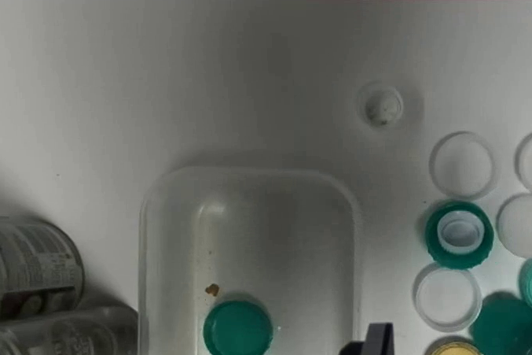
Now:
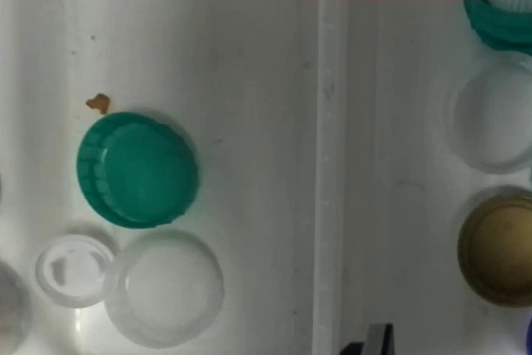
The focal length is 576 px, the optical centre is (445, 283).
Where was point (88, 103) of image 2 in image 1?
[206, 290]
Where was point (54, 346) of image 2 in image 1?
out of view
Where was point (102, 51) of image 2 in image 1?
[215, 261]
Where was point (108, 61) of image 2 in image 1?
[219, 267]
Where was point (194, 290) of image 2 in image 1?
out of view
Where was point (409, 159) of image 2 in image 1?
[396, 321]
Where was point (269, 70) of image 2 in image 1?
[315, 272]
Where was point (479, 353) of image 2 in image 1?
out of view
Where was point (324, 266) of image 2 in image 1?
out of view
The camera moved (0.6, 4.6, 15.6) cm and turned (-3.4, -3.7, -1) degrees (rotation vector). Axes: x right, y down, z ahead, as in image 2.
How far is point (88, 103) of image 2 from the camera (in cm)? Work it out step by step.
In image 1: (206, 290)
Lens distortion: small
Without the rotation = (206, 290) rotated by (3.4, 3.7, 1) degrees = (248, 252)
Disparity in x = 248 - 88 = 160 px
Pixels from centre = 248 - 445 = -197 px
Depth = (focal length * move right - pixels from centre * move ahead) / disparity = (576 * 0.6 - (-197) * 15.6) / 160 = (345.6 - (-3073.2)) / 160 = 3418.8 / 160 = 21.4 cm
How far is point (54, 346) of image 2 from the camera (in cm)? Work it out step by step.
In image 1: out of view, so can't triangulate
Estimated depth: about 22.2 cm
